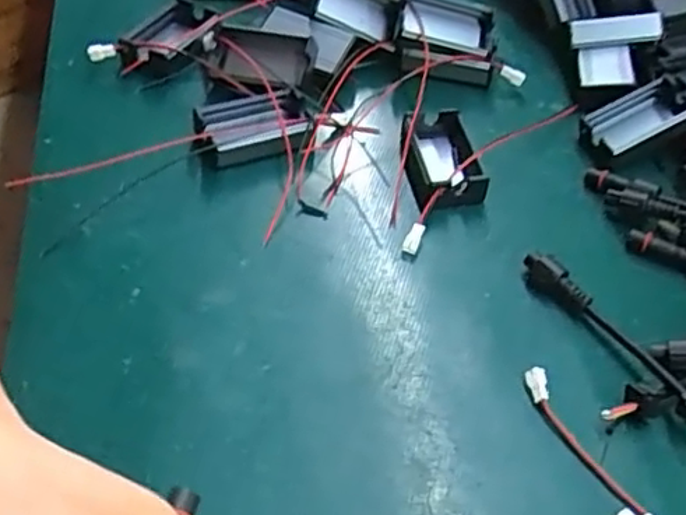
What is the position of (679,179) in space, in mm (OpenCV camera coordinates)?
(172, -40, 400)

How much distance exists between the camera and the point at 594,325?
32.6 cm

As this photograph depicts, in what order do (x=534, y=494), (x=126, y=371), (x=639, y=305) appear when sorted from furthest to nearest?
(x=639, y=305), (x=126, y=371), (x=534, y=494)

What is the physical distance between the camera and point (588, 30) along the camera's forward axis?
437 millimetres

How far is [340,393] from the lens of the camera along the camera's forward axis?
0.992 ft

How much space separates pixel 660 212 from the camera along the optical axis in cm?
36.4

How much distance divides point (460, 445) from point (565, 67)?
24.4 cm

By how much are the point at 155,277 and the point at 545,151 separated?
0.662ft

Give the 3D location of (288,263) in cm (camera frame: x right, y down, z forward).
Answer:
(-2.3, 0.3, 34.2)

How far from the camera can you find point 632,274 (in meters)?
0.352

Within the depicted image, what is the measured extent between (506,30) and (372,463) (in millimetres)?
292

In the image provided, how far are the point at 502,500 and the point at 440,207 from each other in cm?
14.5

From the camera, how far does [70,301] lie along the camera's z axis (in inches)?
12.83

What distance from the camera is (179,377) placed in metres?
0.304

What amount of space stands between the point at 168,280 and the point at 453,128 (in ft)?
0.537

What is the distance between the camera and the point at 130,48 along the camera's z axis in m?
0.419

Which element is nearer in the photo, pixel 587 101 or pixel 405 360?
pixel 405 360

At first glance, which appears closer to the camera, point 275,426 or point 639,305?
point 275,426

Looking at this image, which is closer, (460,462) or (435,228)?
(460,462)

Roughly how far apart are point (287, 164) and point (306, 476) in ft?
0.523

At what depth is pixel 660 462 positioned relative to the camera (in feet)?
0.951

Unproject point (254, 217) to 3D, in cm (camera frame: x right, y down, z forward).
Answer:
(-3.9, -1.8, 35.9)

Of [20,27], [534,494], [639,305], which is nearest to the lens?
[534,494]
